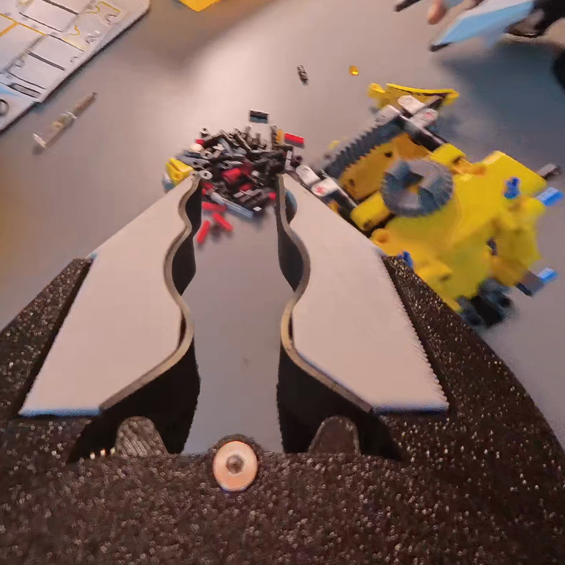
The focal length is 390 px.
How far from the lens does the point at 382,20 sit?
355 mm

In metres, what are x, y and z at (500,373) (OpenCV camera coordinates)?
(0.038, 0.014, 0.076)

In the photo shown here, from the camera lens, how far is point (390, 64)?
1.092ft

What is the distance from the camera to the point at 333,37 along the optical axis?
33.6 centimetres

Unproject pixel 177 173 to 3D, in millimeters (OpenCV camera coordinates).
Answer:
(-74, -78, 251)

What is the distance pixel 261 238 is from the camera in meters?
0.251

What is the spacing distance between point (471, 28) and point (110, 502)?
345mm

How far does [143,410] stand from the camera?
68mm

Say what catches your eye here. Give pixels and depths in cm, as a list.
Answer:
- yellow brick model [434,209]: 16.0 cm

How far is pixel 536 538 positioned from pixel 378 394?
2.4 cm

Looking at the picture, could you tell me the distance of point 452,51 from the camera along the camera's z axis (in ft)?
1.154

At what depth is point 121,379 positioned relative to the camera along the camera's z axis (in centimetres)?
6.8

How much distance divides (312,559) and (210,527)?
1.2cm

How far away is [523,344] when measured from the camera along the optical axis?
253 mm

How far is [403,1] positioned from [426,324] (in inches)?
12.44
